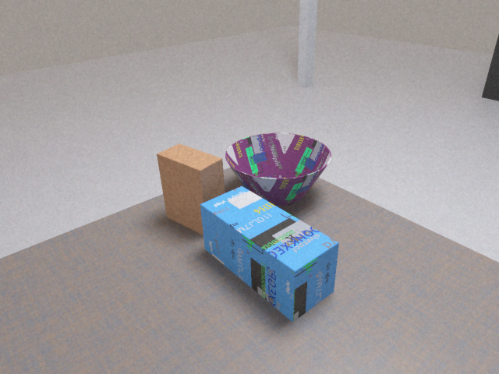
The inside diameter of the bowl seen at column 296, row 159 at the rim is 18.3 cm.
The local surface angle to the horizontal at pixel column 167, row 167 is 90°.
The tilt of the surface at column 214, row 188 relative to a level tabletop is 90°.
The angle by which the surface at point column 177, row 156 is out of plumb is 89°.
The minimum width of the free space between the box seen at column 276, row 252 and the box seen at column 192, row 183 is 2.3 cm.
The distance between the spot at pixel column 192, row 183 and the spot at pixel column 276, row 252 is 19.3 cm.
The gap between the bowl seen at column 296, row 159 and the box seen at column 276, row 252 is 3.8 cm.
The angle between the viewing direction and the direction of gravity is 60°.
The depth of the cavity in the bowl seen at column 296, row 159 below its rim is 7.7 cm.
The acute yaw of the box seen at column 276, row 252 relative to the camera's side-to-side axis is 50°.
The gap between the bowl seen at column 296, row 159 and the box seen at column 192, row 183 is 4.0 cm.
